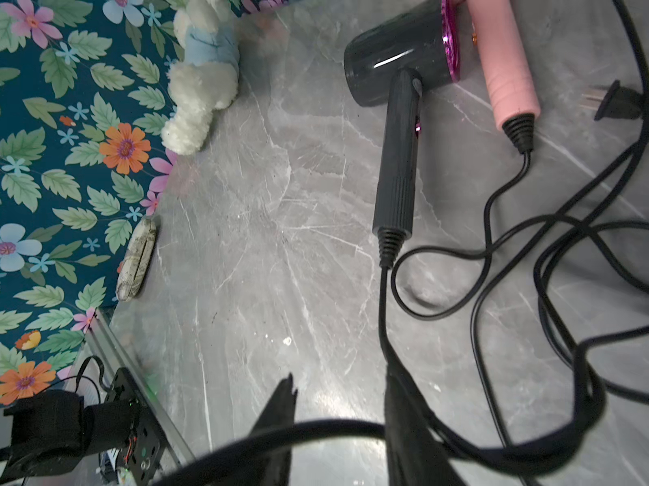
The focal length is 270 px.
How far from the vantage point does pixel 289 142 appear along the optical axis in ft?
1.405

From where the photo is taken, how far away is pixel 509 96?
0.230m

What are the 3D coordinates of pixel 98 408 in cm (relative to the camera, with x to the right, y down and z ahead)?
(-34.4, 23.5, 43.0)

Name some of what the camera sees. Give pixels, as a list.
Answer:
- blurred cord [329, 427]

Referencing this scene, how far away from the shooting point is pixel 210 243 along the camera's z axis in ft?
1.585

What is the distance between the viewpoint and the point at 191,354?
0.440m

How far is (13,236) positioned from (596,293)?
2.863 feet

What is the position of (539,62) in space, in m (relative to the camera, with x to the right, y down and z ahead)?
(0.206, -0.162, 0.252)

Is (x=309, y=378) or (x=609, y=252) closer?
(x=609, y=252)

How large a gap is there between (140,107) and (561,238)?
78.6cm

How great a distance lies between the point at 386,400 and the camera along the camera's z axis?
8.7cm

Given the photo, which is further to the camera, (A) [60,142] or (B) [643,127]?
(A) [60,142]

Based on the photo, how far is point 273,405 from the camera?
79mm

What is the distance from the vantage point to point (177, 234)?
0.554 meters

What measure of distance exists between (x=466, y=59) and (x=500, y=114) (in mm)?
102

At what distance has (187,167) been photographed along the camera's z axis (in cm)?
59.8

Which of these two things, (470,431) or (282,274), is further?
(282,274)

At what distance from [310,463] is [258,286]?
20.3 cm
